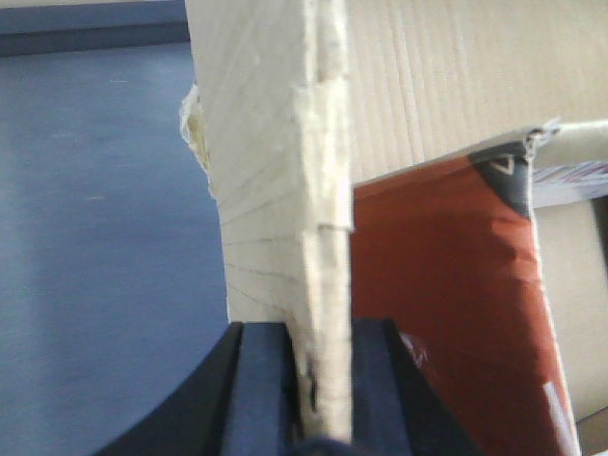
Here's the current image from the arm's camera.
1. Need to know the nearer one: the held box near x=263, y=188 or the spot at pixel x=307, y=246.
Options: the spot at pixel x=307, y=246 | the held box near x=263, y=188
the spot at pixel x=307, y=246
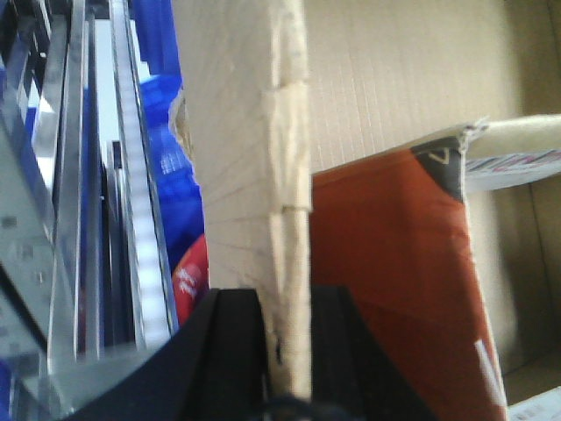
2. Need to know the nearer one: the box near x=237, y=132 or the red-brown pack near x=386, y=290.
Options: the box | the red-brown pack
the box
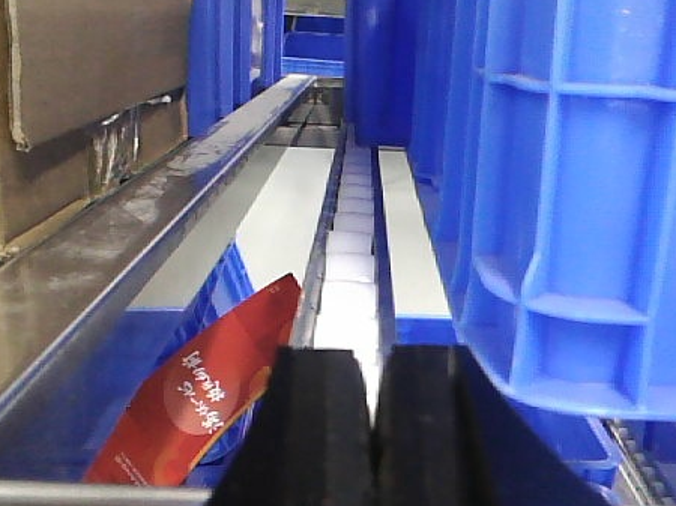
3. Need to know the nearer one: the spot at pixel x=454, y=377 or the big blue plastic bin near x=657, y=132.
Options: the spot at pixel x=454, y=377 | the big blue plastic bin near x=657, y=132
the spot at pixel x=454, y=377
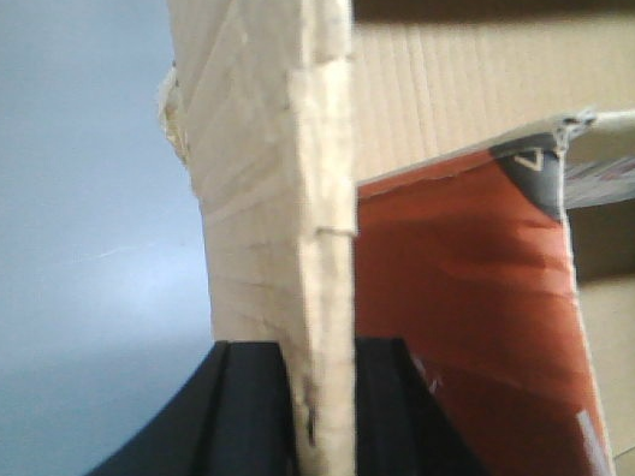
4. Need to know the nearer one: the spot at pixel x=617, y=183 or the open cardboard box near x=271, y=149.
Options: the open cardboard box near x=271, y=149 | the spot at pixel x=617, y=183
the open cardboard box near x=271, y=149
